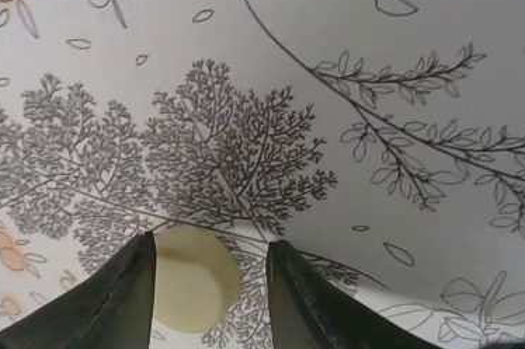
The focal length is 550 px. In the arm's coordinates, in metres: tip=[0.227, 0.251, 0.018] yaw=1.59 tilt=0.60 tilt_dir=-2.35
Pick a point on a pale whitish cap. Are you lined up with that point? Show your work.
Pale whitish cap: pixel (190, 281)
Spot straight below the gripper: (218, 241)
Offset right in the image ≈ -0.005 m
Offset up in the image ≈ -0.010 m
Image right, in the arm's axes = (cos(yaw), sin(yaw)) = (cos(1.59), sin(1.59)) = (-0.019, 1.000)
Image up, in the arm's axes = (-sin(yaw), cos(yaw)) = (-1.000, -0.019)
Move = offset right · image right + offset up · image up = -0.005 · (-0.019, 1.000) + (-0.010) · (-1.000, -0.019) = (0.010, -0.005) m
Target = tip + move = (0.227, 0.251) + (0.010, -0.005) = (0.237, 0.246) m
Length of the move = √(0.010² + (-0.005)²) = 0.011 m
Lined up (within 0.02 m)? 0.011 < 0.02, so yes
